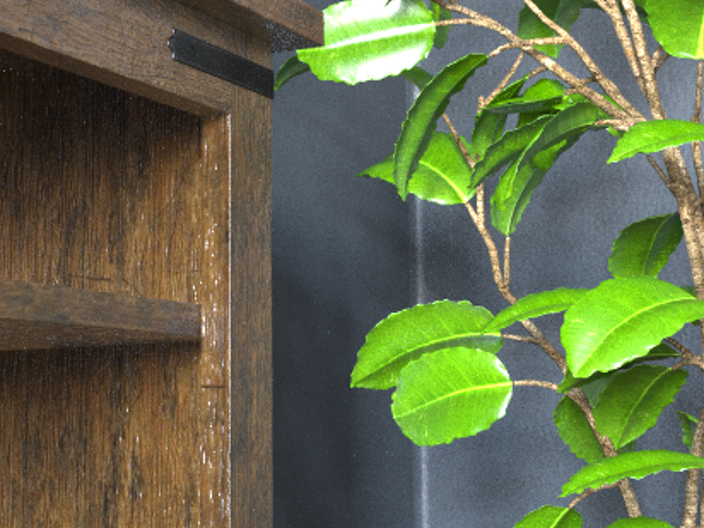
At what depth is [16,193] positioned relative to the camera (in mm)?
1721

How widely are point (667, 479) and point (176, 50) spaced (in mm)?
1625

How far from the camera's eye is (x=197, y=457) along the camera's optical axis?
5.20 feet

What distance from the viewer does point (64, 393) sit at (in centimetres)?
167

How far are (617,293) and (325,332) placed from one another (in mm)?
1150

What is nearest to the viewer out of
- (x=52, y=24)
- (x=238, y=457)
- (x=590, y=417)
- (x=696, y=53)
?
(x=52, y=24)

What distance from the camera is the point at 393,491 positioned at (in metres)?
2.88

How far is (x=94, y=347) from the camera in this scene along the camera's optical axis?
5.43ft

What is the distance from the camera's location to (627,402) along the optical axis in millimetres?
1797

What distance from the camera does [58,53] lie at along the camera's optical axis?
1.29m

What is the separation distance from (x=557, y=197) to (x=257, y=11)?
1489 mm

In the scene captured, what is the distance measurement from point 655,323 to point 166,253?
0.52 metres

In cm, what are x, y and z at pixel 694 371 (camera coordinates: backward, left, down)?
(-277, -63, 20)

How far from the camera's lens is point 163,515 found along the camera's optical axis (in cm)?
160

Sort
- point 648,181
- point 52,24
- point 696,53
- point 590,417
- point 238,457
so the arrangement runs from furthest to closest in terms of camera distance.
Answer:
point 648,181 → point 590,417 → point 696,53 → point 238,457 → point 52,24

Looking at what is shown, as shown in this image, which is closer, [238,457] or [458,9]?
[238,457]

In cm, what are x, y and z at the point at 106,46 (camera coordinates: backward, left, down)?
(-135, 22, -19)

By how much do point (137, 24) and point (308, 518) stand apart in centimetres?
134

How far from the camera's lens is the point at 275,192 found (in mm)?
2521

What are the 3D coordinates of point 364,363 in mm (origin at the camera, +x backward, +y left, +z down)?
(-2039, -18, 131)

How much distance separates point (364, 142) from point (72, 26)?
5.15 feet

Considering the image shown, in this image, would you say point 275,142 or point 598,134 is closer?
point 275,142

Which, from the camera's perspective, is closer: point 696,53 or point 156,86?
point 156,86
